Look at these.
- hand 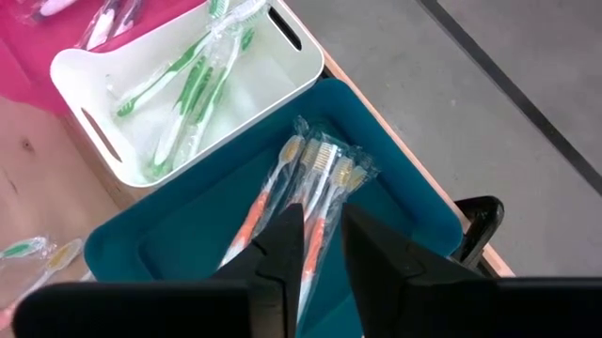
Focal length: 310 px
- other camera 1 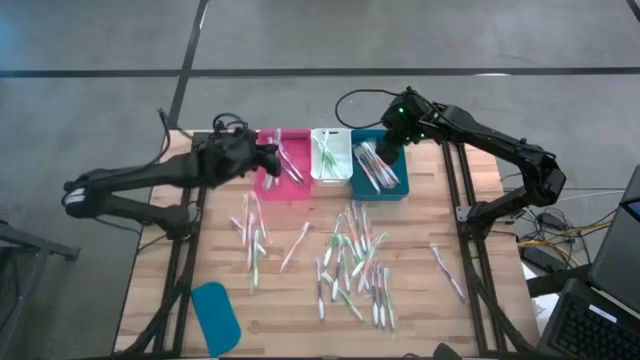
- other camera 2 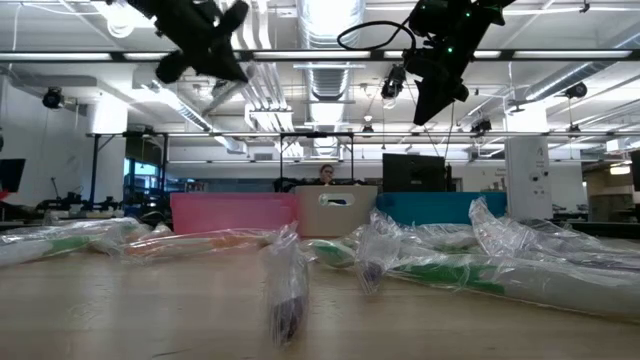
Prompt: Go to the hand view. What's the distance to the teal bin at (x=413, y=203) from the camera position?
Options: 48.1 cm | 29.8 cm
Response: 29.8 cm

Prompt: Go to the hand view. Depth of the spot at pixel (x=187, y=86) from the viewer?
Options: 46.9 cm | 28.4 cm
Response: 28.4 cm

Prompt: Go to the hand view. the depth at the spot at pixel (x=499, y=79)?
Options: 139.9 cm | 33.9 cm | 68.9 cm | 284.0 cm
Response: 139.9 cm

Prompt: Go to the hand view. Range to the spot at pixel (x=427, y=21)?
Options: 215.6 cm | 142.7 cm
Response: 142.7 cm

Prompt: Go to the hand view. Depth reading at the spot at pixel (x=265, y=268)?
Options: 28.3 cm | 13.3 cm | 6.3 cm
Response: 6.3 cm

